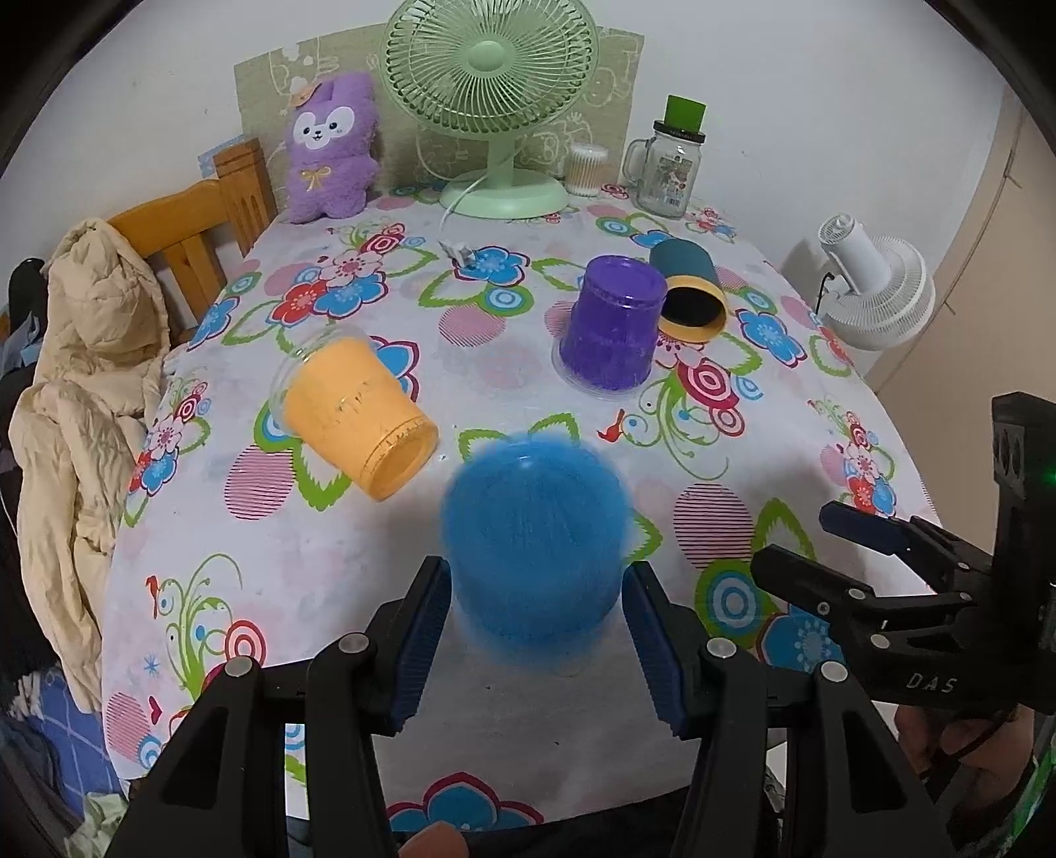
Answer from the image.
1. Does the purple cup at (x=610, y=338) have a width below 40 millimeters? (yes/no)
No
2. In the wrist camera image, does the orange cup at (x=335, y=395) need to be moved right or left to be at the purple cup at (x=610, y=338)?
Right
